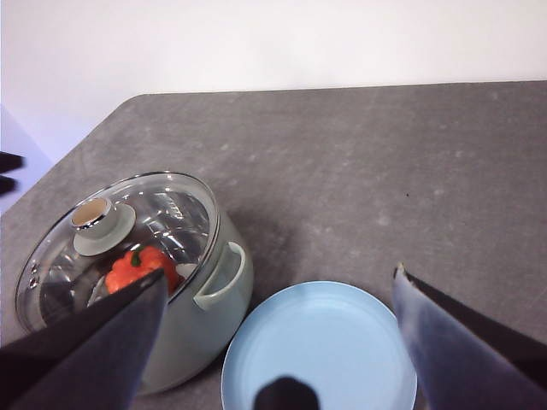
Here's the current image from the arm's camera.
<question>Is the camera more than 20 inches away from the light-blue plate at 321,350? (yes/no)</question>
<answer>No.</answer>
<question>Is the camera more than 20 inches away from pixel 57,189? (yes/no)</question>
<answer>Yes.</answer>
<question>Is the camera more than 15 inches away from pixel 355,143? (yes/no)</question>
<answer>Yes.</answer>
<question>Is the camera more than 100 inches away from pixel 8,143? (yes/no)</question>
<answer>No.</answer>
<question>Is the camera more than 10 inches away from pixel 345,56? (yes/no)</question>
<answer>Yes.</answer>
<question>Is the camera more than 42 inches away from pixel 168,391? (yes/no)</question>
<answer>No.</answer>
